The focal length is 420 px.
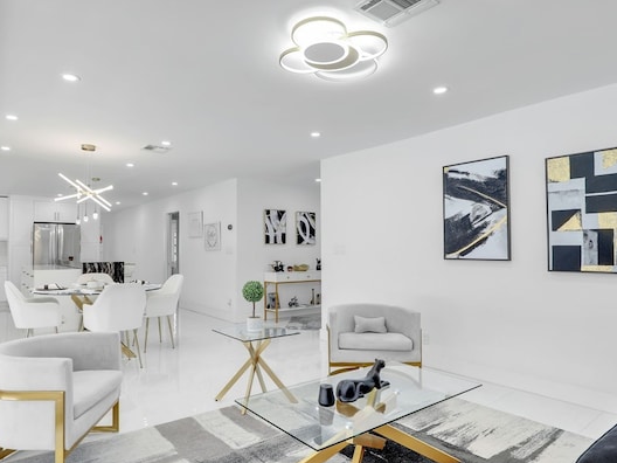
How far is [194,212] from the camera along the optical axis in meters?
8.97

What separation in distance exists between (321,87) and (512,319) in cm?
270

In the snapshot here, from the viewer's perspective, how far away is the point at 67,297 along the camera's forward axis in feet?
21.2

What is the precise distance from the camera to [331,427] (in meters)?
2.04

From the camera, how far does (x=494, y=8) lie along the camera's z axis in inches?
89.5

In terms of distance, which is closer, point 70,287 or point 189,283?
point 70,287

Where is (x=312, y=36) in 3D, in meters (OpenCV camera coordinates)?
(0.03, -1.12, 2.46)

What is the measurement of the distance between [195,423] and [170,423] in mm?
192

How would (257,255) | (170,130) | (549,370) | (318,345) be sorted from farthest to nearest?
1. (257,255)
2. (318,345)
3. (170,130)
4. (549,370)

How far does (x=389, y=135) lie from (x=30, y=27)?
3331 mm

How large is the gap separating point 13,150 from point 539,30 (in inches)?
236

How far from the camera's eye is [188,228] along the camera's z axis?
363 inches

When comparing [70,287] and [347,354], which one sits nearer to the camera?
[347,354]

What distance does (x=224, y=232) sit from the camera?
790cm

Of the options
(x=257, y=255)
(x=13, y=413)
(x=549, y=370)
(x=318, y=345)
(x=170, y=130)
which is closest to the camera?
(x=13, y=413)

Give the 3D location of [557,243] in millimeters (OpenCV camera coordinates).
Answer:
(2135, 105, 3491)

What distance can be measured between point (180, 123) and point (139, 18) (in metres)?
1.96

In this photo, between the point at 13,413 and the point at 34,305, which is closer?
the point at 13,413

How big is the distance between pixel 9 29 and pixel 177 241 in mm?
7790

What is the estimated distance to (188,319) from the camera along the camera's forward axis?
7839mm

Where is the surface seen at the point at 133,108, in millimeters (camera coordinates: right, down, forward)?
(-1573, -1110, 3890)

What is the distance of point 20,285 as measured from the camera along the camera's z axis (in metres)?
9.33

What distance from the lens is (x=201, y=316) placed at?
326 inches
